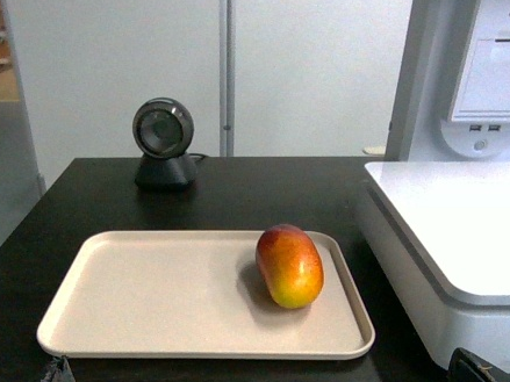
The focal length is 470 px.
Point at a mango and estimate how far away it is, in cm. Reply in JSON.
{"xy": [289, 267], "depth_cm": 44.1}
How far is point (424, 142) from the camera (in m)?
0.636
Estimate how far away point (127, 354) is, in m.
0.404
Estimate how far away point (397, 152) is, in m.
0.674
